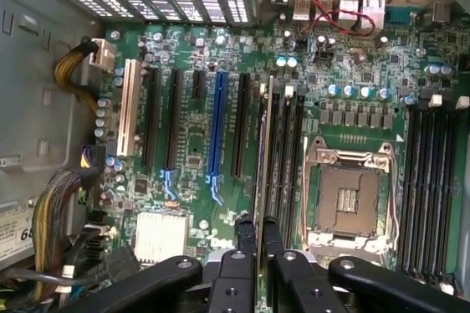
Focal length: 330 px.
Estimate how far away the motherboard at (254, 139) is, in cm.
28.1
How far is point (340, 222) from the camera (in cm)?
27.5
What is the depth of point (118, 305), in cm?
8.0
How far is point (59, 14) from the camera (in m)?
0.254
